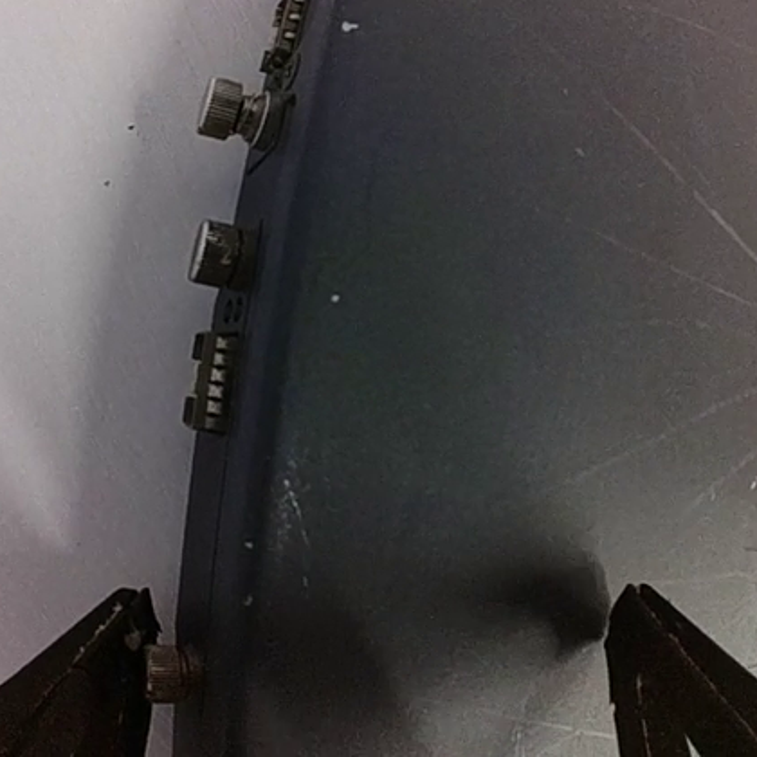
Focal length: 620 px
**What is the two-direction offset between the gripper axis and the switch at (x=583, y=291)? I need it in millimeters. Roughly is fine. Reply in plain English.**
It's 32 mm right and 50 mm up in the gripper's frame.

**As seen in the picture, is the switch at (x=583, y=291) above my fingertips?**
Yes.

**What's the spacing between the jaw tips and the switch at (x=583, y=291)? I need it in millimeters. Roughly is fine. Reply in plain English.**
My estimate: 65 mm.

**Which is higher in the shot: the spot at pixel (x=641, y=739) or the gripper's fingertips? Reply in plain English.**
In the shot, the gripper's fingertips appear higher than the spot at pixel (x=641, y=739).

